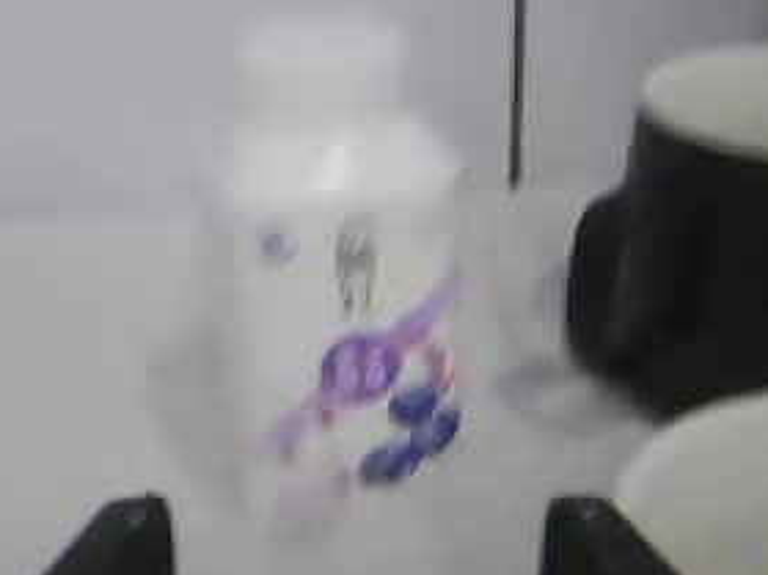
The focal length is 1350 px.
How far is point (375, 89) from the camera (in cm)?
29.5
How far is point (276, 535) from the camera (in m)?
0.324
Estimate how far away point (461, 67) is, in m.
0.490
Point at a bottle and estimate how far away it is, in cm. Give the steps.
Pixel: (337, 182)
Edges: (338, 15), (338, 515)
Apparent size = 515 - 15 = 500 px
Actual size ≈ 11.8 cm
Depth = focal length * actual size / apparent size = 1350 * 11.8 / 500 = 31.9 cm
